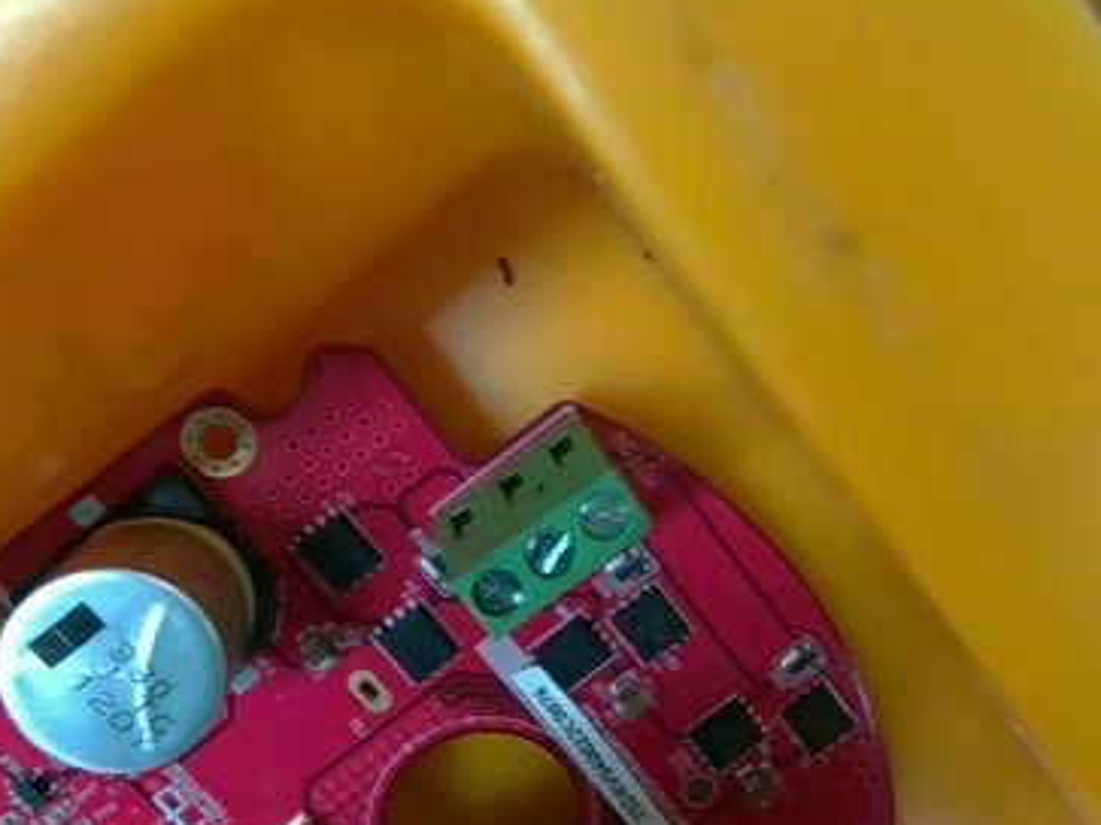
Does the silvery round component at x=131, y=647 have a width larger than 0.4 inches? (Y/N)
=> Y
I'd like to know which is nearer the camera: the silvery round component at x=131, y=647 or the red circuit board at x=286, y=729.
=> Looks like the silvery round component.
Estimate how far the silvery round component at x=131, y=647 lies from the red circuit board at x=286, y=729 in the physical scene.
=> ~24 millimeters
